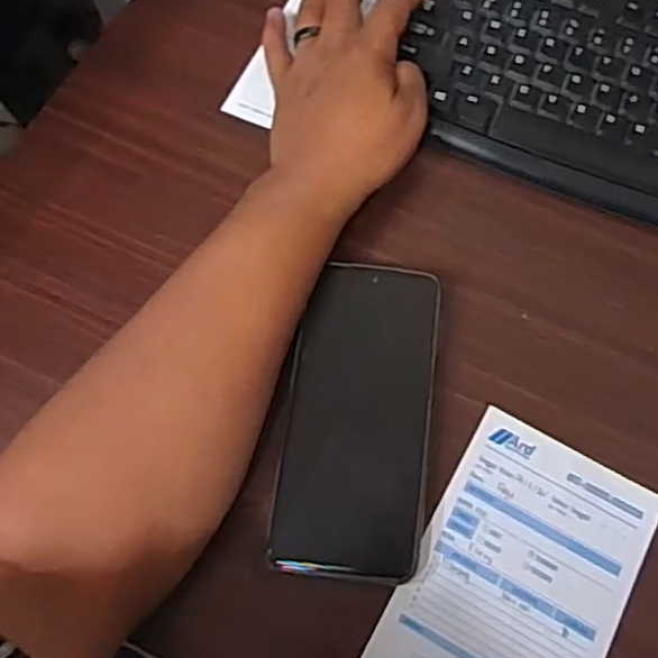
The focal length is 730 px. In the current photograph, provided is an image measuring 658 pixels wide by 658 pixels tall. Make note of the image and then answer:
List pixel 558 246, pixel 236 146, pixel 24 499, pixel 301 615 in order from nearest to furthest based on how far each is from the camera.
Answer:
pixel 24 499, pixel 301 615, pixel 558 246, pixel 236 146

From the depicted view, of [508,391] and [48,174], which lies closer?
[508,391]

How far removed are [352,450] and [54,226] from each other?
227 mm

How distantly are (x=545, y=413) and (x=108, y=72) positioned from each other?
0.351 metres

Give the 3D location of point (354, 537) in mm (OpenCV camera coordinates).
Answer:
(15, 105, 387)

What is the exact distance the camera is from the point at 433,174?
17.78 inches

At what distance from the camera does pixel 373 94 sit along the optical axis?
0.395 metres

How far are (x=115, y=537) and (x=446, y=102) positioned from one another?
30.3 centimetres

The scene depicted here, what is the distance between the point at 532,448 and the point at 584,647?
0.324 feet

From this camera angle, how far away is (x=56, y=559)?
1.072 ft

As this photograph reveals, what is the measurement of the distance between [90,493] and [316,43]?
0.275 m

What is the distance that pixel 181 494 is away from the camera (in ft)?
1.139

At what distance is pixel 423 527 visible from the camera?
38.6cm

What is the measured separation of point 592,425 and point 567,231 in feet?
0.387

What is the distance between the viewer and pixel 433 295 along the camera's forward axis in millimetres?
412

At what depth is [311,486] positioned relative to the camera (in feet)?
1.295

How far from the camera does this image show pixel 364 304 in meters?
0.416

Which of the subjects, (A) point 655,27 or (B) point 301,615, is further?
(A) point 655,27

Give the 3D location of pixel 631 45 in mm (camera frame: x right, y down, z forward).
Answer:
(196, -184, 434)

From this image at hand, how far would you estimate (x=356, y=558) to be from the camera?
1.260 feet

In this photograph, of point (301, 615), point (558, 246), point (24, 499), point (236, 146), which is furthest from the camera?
point (236, 146)

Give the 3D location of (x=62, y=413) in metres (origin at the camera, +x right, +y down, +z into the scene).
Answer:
(-0.117, 0.036, 0.350)

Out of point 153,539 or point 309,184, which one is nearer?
point 153,539
